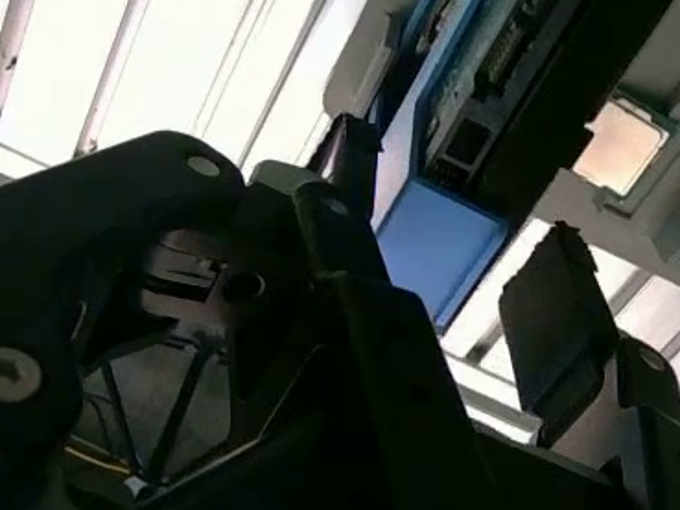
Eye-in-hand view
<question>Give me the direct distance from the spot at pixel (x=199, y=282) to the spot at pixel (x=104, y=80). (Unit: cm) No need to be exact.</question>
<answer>23 cm</answer>
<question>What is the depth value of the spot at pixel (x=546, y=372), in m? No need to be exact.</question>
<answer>0.13 m</answer>
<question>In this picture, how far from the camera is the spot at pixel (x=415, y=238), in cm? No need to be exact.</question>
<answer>14 cm</answer>
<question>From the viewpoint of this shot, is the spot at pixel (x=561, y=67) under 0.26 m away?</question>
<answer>yes</answer>
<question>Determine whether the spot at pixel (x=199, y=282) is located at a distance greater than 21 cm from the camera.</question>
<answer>no</answer>
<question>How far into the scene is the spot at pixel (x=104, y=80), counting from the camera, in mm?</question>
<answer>303 mm</answer>
